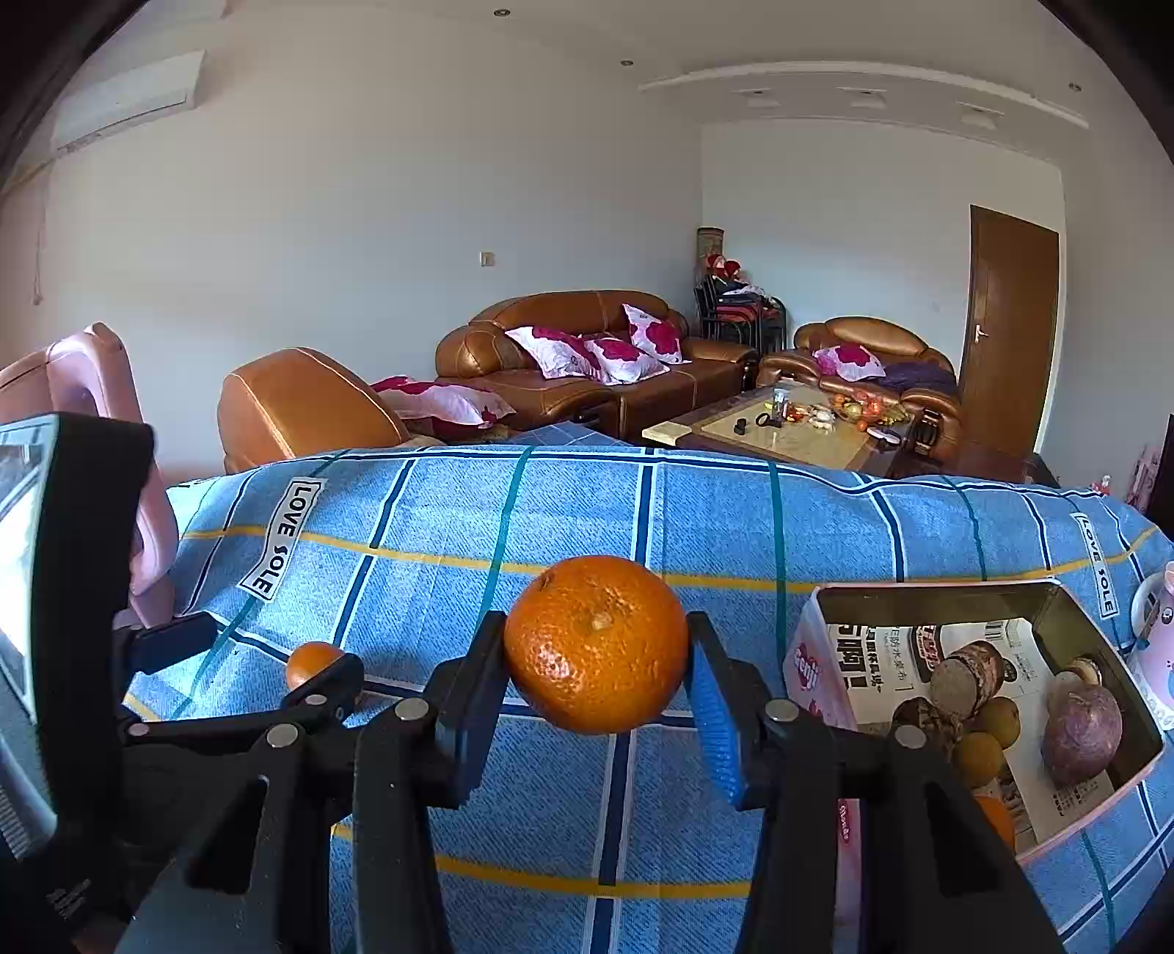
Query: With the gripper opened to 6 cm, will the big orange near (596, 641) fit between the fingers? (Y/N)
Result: Y
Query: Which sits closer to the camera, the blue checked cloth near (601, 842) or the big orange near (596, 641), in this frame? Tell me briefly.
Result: The big orange is in front.
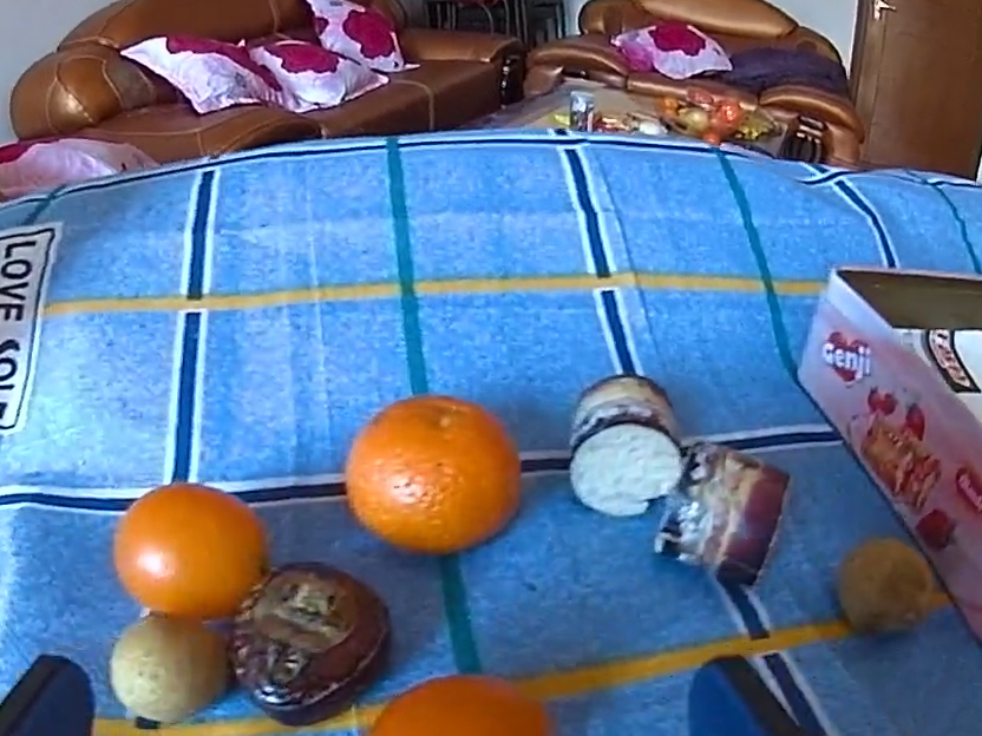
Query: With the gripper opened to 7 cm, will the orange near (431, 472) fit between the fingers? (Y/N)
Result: Y
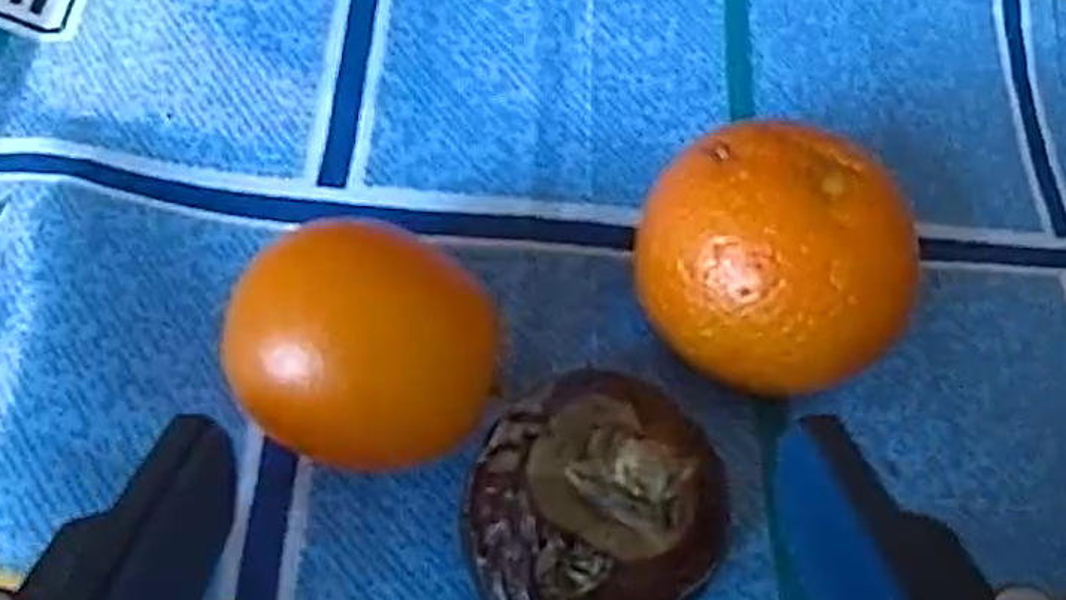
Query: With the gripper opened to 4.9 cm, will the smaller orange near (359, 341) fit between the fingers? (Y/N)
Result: Y
